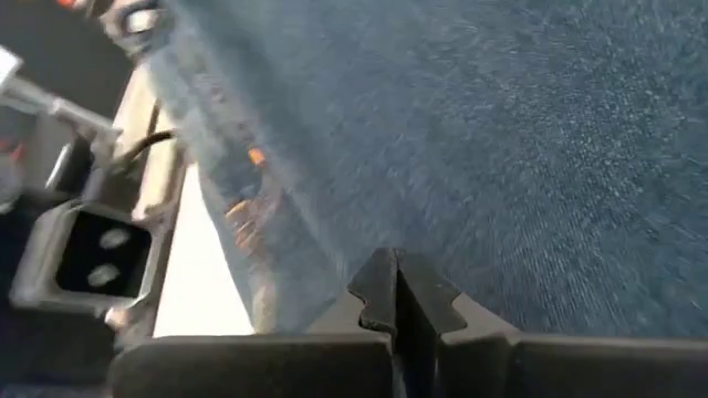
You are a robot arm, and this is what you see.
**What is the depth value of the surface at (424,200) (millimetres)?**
127

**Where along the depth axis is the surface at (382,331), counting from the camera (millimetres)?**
59

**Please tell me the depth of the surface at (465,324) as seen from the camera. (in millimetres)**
61

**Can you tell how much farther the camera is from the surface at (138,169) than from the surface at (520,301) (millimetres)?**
100

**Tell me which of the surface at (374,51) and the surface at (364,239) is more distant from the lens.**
surface at (374,51)

